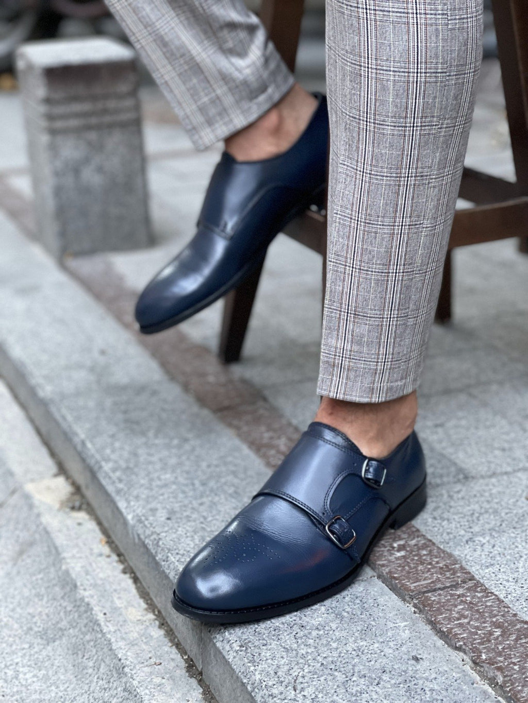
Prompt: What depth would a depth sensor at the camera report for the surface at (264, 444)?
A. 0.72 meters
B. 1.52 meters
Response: B

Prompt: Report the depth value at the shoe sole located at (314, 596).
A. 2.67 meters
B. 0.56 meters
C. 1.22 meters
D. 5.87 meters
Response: C

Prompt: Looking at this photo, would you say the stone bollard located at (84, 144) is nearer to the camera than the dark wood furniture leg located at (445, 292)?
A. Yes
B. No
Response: B

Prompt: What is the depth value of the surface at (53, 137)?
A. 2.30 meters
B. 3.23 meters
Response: A

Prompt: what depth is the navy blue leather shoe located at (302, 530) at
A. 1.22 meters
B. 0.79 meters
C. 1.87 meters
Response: A

